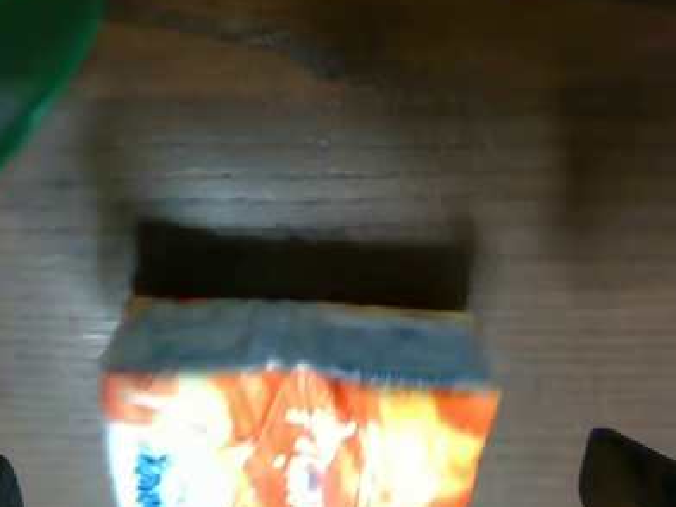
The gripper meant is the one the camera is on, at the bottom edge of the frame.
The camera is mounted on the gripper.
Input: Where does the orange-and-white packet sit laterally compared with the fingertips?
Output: Right by 0.3 cm.
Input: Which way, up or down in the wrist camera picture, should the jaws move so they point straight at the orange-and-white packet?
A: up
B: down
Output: A
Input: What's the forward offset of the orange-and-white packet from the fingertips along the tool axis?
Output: 0.8 cm.
